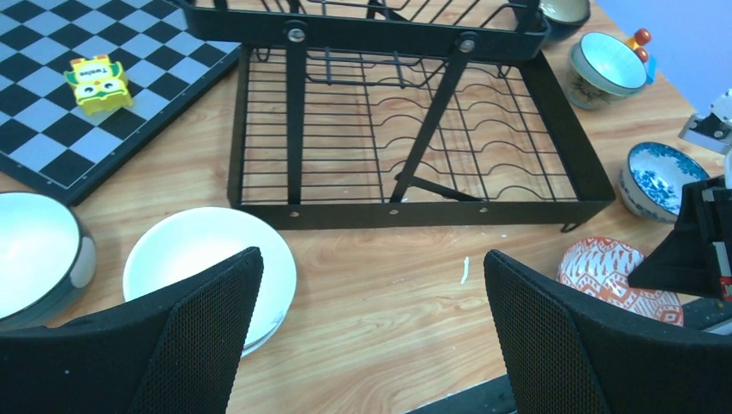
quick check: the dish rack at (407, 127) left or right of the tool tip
Right.
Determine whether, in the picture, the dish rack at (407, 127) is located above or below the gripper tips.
Above.
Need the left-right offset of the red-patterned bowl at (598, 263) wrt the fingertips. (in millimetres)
Right 233 millimetres.
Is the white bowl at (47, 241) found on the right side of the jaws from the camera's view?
No.
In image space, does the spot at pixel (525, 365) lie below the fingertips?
Yes.
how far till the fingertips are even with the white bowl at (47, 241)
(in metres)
Approx. 0.102 metres.
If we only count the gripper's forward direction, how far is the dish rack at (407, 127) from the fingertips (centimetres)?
Approx. 32.8 centimetres.
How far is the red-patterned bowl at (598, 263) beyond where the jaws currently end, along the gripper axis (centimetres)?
Approx. 12.7 centimetres.
